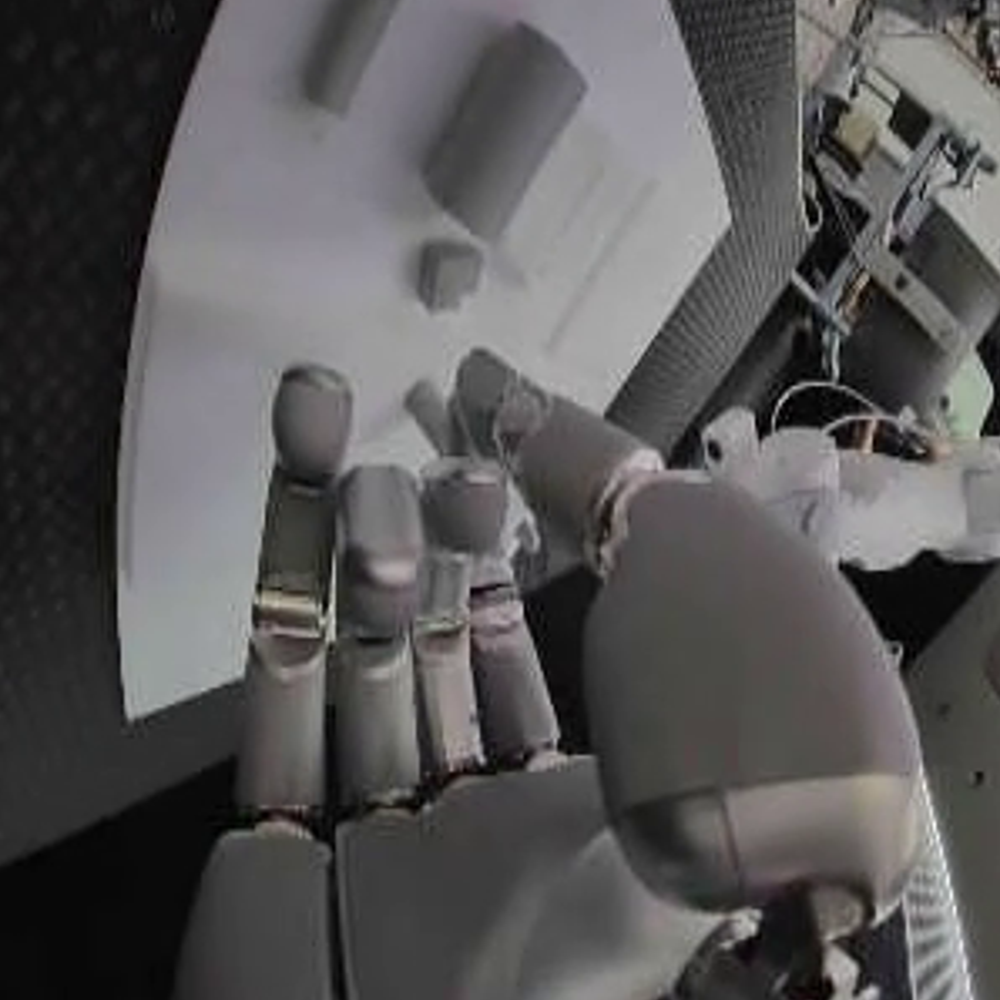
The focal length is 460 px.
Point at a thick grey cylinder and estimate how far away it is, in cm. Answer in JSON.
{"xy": [525, 92], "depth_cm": 12.0}
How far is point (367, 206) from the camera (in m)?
0.137
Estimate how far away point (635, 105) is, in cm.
19.1
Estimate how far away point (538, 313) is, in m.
0.254
